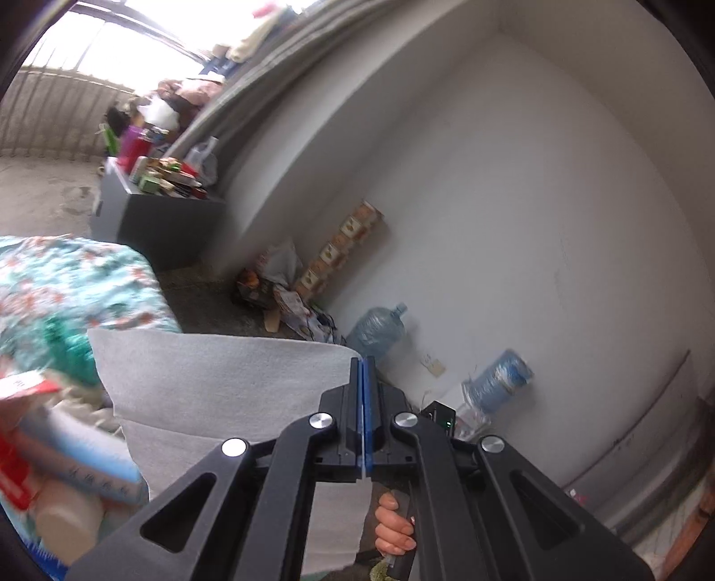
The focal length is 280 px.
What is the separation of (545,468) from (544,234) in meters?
1.820

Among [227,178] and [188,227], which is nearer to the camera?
[188,227]

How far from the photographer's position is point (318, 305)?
182.2cm

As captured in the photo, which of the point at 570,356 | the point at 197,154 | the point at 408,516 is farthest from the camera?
the point at 570,356

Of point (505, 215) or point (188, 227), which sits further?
point (505, 215)

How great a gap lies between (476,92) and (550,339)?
67.08 inches

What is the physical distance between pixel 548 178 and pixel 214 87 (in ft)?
6.706

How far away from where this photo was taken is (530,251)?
1.419 metres

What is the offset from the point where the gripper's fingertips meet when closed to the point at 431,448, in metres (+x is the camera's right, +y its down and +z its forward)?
(0.020, 0.004, -0.067)

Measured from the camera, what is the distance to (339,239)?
4.967ft

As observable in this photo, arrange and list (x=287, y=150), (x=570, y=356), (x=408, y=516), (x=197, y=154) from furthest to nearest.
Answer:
(x=570, y=356) > (x=287, y=150) > (x=197, y=154) > (x=408, y=516)

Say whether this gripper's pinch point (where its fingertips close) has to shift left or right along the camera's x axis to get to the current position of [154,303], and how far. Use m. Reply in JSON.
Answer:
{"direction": "left", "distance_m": 0.330}

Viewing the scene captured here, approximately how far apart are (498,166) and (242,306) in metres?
1.699

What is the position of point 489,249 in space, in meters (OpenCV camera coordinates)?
(0.783, -0.312, 1.494)

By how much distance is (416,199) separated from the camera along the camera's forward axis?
1566 mm

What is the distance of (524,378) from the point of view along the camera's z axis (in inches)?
52.61

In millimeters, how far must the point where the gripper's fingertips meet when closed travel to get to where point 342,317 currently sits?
1680

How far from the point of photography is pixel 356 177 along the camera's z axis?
5.402ft

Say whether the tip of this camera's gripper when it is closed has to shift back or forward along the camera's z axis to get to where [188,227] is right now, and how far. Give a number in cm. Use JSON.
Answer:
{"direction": "forward", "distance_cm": 90.6}

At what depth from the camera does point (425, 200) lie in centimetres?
155.4

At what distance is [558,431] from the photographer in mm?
1479

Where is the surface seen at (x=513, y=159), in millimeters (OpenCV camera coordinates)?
(969, -884, 1346)

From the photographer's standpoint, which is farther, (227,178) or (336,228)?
(336,228)

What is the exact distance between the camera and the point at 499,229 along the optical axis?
145.6 cm

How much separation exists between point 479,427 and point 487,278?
90.7cm

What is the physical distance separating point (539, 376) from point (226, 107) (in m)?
2.360

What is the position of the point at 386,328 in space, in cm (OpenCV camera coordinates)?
(15.7, 14.9, 151.8)
